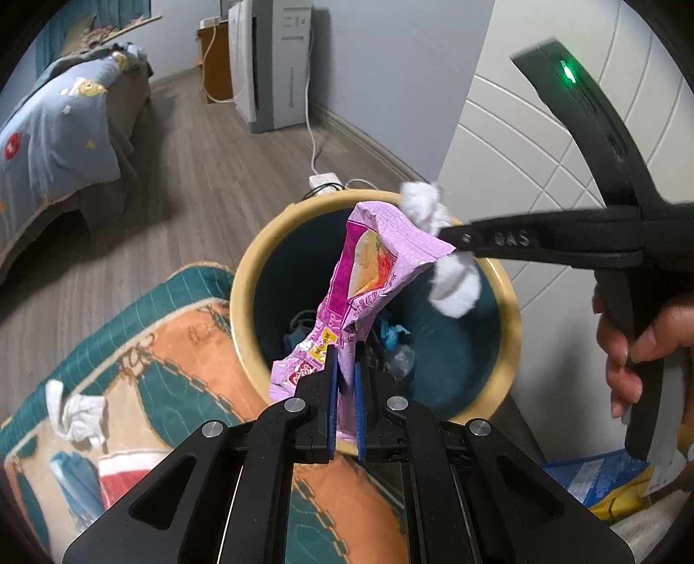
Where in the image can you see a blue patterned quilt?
(48, 143)

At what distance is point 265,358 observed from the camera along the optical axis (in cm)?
18.6

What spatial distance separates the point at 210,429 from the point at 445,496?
0.06 m

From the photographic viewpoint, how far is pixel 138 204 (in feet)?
2.04

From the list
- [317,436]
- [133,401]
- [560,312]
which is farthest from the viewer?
[560,312]

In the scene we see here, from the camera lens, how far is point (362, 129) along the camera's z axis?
770 mm

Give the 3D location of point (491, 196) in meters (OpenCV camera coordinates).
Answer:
(0.213, -0.133, 0.338)

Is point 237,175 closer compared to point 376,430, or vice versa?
point 376,430

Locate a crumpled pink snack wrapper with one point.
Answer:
(369,278)

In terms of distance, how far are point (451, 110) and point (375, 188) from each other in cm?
32.0

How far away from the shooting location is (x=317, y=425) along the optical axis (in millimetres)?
71

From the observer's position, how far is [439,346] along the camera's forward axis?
1.147ft

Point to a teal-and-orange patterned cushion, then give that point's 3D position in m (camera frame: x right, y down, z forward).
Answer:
(182,347), at (-0.139, 0.052, 0.190)

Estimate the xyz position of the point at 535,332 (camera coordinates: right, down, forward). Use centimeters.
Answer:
(29.7, 7.2, 34.0)

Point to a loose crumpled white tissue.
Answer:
[76, 412]

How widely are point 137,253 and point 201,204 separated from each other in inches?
8.75

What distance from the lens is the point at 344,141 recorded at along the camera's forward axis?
858 mm

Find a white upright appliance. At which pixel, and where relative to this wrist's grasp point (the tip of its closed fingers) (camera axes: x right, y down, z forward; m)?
(273, 65), offset (-0.261, -0.818, 0.548)

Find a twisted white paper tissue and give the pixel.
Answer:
(456, 286)

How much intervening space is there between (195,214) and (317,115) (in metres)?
0.66

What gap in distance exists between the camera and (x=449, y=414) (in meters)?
0.18

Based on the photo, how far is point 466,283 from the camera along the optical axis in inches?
6.74

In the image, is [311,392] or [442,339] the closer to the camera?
[311,392]
